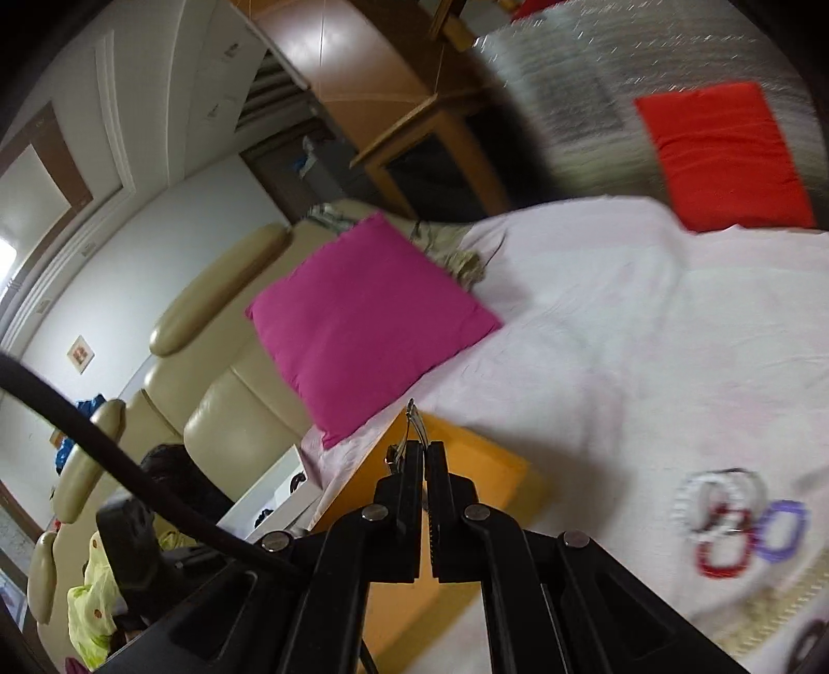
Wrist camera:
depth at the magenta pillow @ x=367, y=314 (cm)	54
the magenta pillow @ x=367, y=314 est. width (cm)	36
